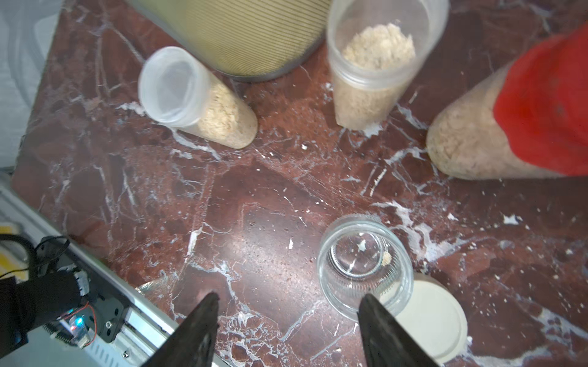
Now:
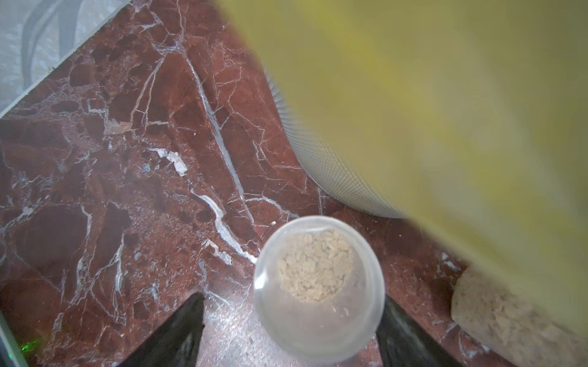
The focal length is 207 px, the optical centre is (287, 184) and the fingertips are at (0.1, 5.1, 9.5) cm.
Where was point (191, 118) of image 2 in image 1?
[134, 72]
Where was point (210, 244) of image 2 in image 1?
[175, 151]
